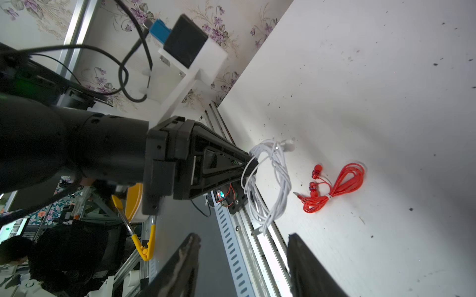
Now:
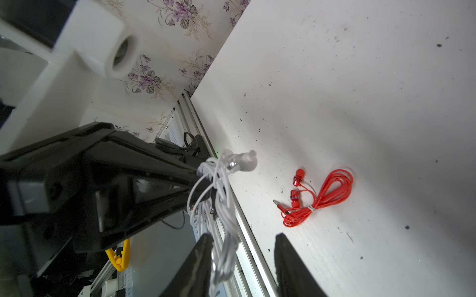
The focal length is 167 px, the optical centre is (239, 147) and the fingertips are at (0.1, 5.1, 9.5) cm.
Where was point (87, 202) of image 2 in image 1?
[189, 162]
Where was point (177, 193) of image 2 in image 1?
[234, 168]
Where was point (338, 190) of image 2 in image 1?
[352, 180]
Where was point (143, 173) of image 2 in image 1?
[220, 148]
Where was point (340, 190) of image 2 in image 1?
[353, 181]
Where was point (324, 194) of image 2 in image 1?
[339, 184]
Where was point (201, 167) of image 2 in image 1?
[253, 149]
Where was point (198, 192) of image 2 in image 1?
[250, 168]
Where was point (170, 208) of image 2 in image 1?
[229, 177]
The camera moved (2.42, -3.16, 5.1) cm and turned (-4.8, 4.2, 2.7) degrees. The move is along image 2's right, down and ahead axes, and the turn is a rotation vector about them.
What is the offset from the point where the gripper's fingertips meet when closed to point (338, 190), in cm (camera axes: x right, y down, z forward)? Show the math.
In image 1: (352, 180)
Lens distortion: small
With the camera's turn undone = (352, 180) rotated by (4.8, -4.2, -2.7) degrees = (335, 160)
Shift in y = 160 − 190 = -30 px
Pixels from centre = 160 − 147 = 13 px
Depth = (focal length × move down − pixels from centre × move ahead) / shift = (167 × (-3.16) − 13 × 5.1) / (-30) = (-527.72 − 66.3) / (-30) = -594.02 / (-30) = 19.8 cm
Right of the camera ≈ 11.8 cm
Down from the camera ≈ 4.7 cm
Offset = (right, down, depth) − fingertips = (11.8, 4.7, 19.8) − (0.1, 5.1, 9.5) = (11.7, -0.4, 10.3) cm
Between the fingers? no
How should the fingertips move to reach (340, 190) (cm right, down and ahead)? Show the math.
In image 1: (353, 181)
Lens distortion: small
With the camera's turn undone = (353, 181) rotated by (4.8, -4.2, -2.7) degrees = (336, 161)
Shift in y = 161 − 190 = -29 px
Pixels from centre = 161 − 147 = 14 px
Depth = (focal length × move down − pixels from centre × move ahead) / shift = (167 × (-3.16) − 14 × 5.1) / (-29) = (-527.72 − 71.4) / (-29) = -599.12 / (-29) = 20.7 cm
Right of the camera ≈ 12.5 cm
Down from the camera ≈ 5.0 cm
Offset = (right, down, depth) − fingertips = (12.5, 5.0, 20.7) − (0.1, 5.1, 9.5) = (12.4, -0.1, 11.2) cm
Between the fingers? no
